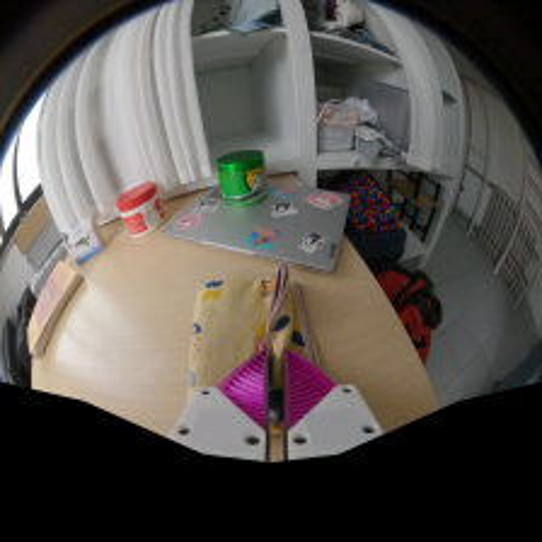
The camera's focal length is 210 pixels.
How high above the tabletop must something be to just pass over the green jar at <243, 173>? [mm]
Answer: 104 millimeters
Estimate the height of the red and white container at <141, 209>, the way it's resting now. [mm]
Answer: 87 millimeters
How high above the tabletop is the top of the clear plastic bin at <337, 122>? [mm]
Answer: 185 millimeters
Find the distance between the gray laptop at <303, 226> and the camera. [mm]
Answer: 319 millimeters
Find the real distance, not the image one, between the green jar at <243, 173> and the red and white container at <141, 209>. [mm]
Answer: 208 millimeters
